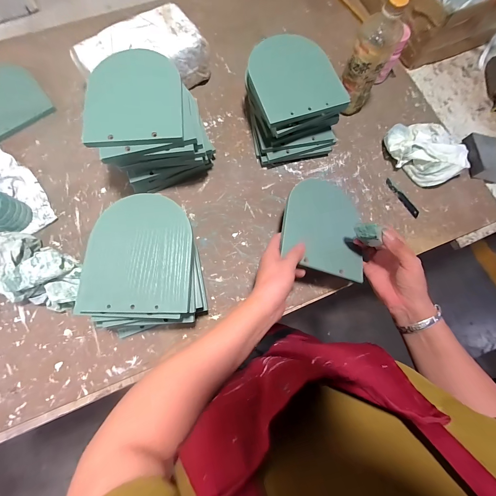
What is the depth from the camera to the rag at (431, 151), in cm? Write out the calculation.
Opposite edges: (386, 151), (467, 151)
Actual span parallel to the image plane ≈ 17.0 cm
Apparent span = 467 - 386 = 81 px
Focal length ≈ 240 px
Distance from the camera = focal length * actual span / apparent span = 240 * 17.0 / 81 = 50.4 cm
